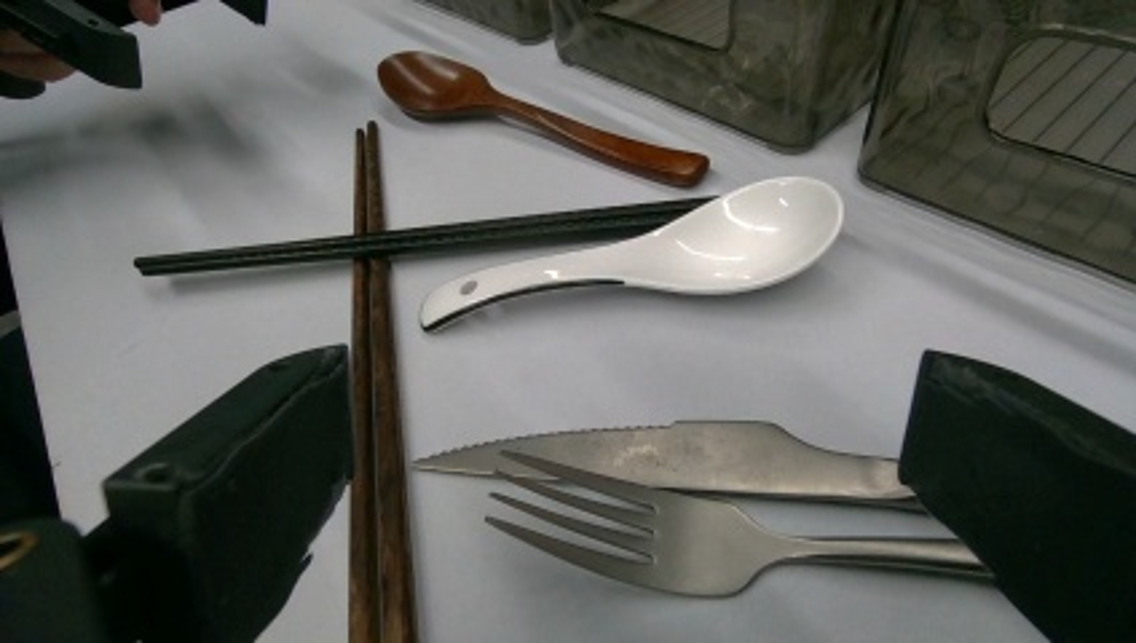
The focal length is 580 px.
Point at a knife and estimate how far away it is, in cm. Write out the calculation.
Pixel: (743, 459)
Edges: (667, 485), (672, 426)
Span in pixels = sqrt((672 - 667)^2 + (485 - 426)^2) = 59 px
True span: about 1.6 cm
Distance = focal length * true span / span in pixels = 580 * 1.6 / 59 = 15.7 cm
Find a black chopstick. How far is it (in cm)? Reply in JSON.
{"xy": [617, 221], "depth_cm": 20.7}
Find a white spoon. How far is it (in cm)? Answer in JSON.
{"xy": [762, 231], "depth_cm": 18.0}
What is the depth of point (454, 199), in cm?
23.7
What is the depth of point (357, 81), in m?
0.327
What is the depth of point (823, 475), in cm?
13.8
